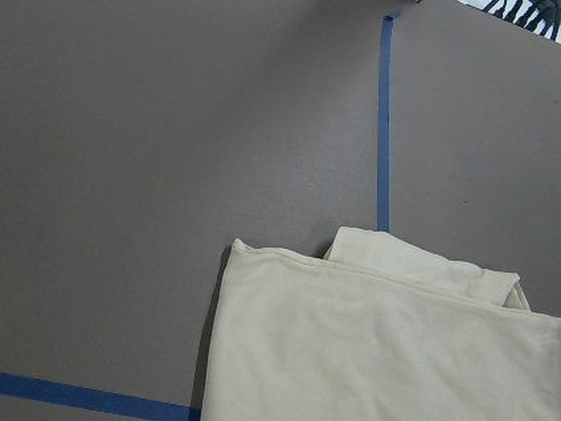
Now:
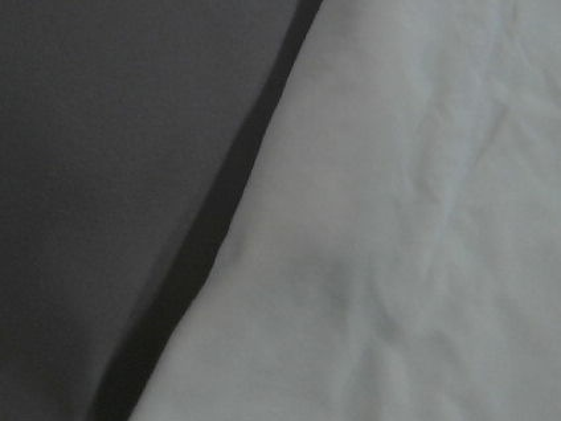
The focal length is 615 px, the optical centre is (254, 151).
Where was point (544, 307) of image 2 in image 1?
out of view
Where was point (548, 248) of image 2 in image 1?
out of view
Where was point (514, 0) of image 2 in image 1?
out of view
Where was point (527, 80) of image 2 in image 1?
out of view
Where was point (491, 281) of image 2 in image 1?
out of view
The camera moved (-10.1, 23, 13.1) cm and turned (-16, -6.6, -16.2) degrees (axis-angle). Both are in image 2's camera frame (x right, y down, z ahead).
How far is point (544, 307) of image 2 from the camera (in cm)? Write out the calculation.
In image 1: out of view, so can't triangulate
Estimated depth: about 20.4 cm
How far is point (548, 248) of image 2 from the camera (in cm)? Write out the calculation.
In image 1: out of view, so can't triangulate
Estimated depth: about 20.7 cm
